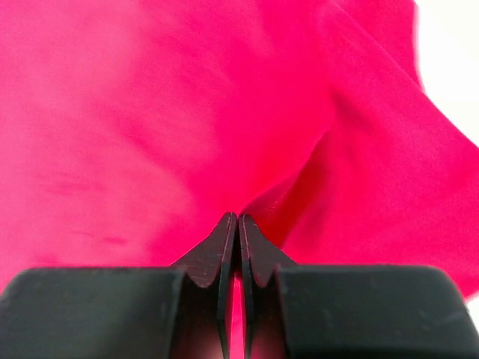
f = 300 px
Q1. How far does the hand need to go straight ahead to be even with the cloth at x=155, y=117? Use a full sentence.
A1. The forward offset of the cloth at x=155, y=117 from the gripper's fingertips along the gripper's pointing direction is 0.065 meters.

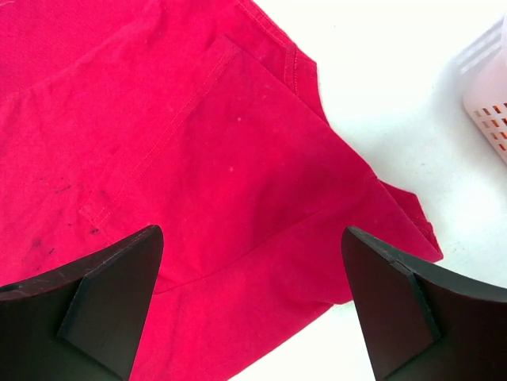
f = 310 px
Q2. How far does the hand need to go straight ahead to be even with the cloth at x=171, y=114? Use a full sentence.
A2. The forward offset of the cloth at x=171, y=114 from the gripper's fingertips along the gripper's pointing direction is 0.132 meters.

